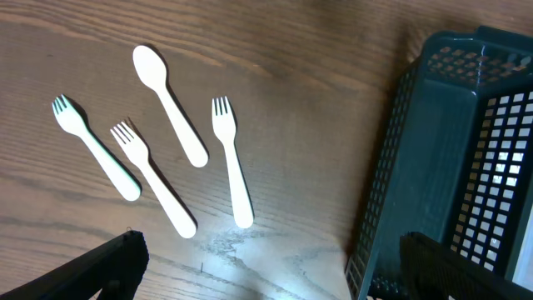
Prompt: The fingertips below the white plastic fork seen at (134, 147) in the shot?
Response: yes

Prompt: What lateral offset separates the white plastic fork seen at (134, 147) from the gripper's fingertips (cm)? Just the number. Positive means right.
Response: -16.4

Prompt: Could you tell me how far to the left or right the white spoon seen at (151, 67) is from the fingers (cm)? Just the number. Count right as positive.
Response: -14.1

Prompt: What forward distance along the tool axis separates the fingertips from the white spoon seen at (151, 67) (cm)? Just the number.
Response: 26.3

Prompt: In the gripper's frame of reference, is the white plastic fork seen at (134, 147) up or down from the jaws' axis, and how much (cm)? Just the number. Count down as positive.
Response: 6.9

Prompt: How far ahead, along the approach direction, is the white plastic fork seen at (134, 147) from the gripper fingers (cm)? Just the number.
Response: 22.6

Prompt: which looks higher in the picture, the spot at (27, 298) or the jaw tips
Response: the jaw tips

